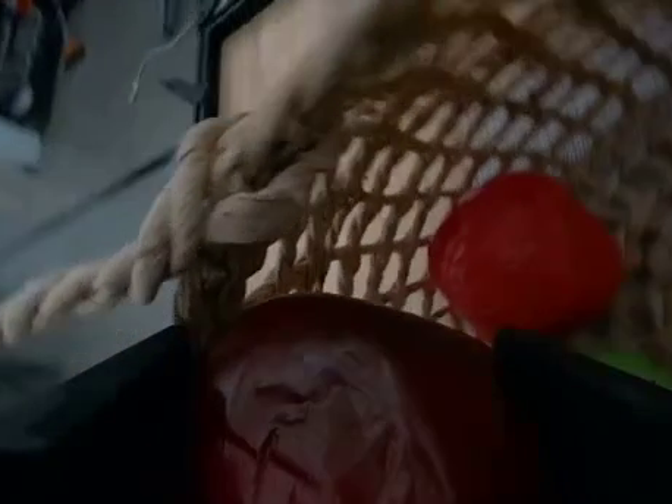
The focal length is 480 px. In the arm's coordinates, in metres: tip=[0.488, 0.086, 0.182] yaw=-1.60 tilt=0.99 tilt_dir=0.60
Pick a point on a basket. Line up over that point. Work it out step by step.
Basket: pixel (605, 93)
Spot straight below the gripper: (351, 351)
Error right in the picture ≈ 0.053 m
Error up in the picture ≈ 0.147 m
Picture right, in the arm's axes = (cos(yaw), sin(yaw)) = (cos(-1.60), sin(-1.60)) = (-0.029, -1.000)
Picture up, in the arm's axes = (-sin(yaw), cos(yaw)) = (1.000, -0.029)
Move = error right * picture right + error up * picture up = 0.053 * (-0.029, -1.000) + 0.147 * (1.000, -0.029) = (0.145, -0.057) m
Target = tip + move = (0.488, 0.086) + (0.145, -0.057) = (0.633, 0.029) m
Length of the move = sqrt(0.145^2 + (-0.057)^2) = 0.156 m
Lined up before the move (within 0.02 m)? 0.156 >= 0.02, so no
